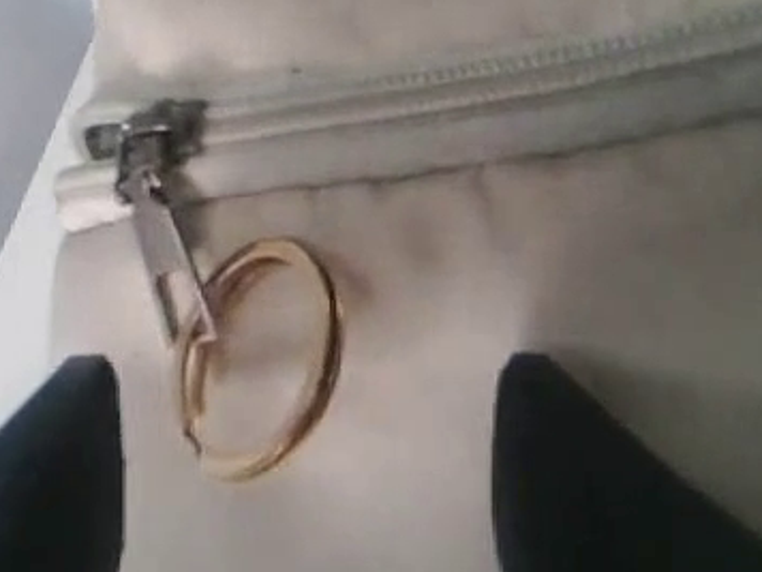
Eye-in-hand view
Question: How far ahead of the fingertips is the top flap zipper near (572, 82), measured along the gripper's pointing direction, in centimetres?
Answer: 1.6 cm

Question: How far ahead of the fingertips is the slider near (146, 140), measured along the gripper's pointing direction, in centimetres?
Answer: 3.5 cm

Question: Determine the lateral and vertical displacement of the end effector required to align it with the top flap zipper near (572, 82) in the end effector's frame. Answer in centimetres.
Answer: Right: 3.1 cm, then up: 3.6 cm

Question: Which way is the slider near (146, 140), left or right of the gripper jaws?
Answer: Left

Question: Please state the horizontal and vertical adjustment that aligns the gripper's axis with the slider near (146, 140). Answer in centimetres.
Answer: Left: 2.2 cm, then up: 2.2 cm

